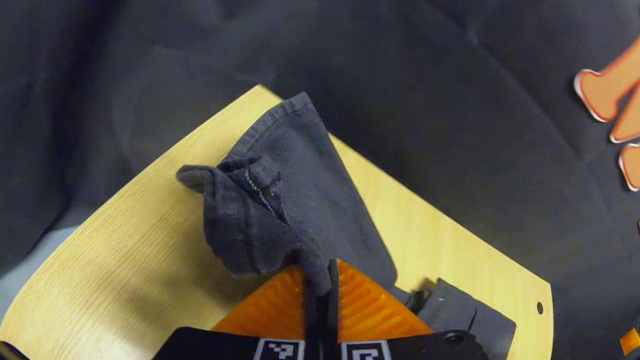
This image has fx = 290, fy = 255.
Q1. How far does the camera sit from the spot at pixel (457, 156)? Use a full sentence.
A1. The spot at pixel (457, 156) appears at a camera distance of 19.3 inches.

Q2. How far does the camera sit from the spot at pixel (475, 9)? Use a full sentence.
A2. The spot at pixel (475, 9) appears at a camera distance of 12.3 inches.

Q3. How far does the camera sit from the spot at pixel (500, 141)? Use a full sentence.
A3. The spot at pixel (500, 141) appears at a camera distance of 16.9 inches.

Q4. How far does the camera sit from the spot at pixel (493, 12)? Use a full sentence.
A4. The spot at pixel (493, 12) appears at a camera distance of 11.9 inches.

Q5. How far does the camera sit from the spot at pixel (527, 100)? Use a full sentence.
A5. The spot at pixel (527, 100) appears at a camera distance of 14.3 inches.

